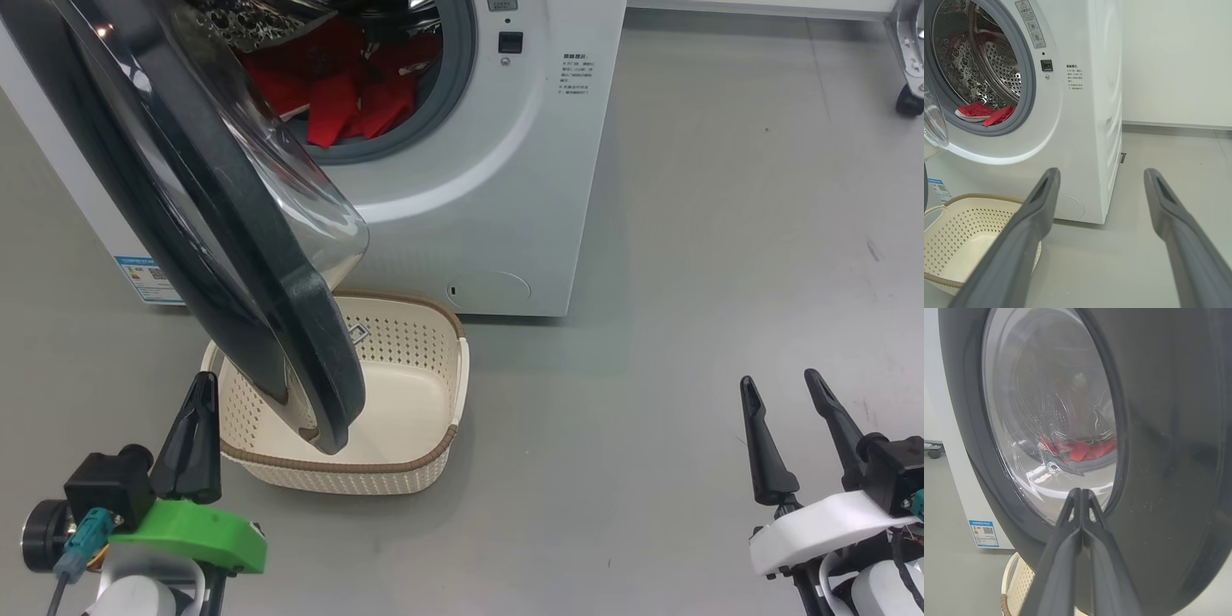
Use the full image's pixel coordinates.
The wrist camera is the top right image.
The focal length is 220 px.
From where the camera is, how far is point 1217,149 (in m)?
0.850

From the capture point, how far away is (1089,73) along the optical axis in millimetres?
368

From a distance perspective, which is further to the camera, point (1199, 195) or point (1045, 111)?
point (1199, 195)

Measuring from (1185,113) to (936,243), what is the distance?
3.121 feet

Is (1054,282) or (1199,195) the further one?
(1199,195)

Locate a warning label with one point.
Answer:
(1030,23)

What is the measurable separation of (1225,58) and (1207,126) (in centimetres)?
27.1

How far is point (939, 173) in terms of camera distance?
25.05 inches

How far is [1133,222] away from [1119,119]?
13.79 inches

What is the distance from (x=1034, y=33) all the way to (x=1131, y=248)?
1.664 ft

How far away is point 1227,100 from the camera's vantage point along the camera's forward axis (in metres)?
0.819

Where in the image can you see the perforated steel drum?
[988,63]

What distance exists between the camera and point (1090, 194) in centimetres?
52.5

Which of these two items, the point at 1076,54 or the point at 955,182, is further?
the point at 955,182

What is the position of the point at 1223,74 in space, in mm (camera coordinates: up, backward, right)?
(302, -776, 550)

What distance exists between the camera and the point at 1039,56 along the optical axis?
0.385m

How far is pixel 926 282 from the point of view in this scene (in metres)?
0.519

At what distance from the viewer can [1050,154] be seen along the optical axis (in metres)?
0.486

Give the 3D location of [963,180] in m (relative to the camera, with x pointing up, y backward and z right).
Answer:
(-0.074, -0.623, -0.317)
